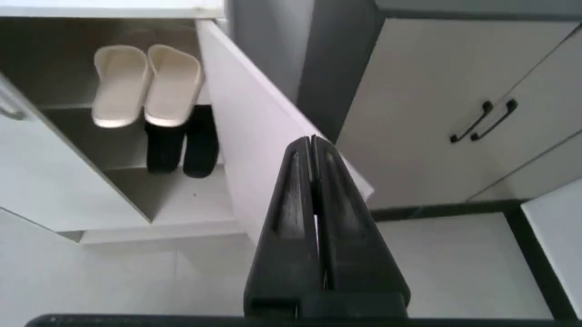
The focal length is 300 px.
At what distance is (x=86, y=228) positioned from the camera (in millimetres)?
881

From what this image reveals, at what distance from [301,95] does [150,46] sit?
44.0cm

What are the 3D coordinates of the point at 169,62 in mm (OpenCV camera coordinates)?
(-215, -179, 535)

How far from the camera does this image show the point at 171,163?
0.716 meters

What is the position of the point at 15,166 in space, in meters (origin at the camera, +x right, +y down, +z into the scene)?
(-0.509, 0.009, 0.553)

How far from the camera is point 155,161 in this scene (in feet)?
2.329

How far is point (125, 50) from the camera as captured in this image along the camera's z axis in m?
0.547

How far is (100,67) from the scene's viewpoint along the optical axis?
52.7 centimetres

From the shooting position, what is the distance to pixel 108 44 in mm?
553

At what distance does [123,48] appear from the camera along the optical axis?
0.544 m

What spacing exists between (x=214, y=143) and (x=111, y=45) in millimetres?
287

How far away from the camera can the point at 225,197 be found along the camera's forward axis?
94.3 cm
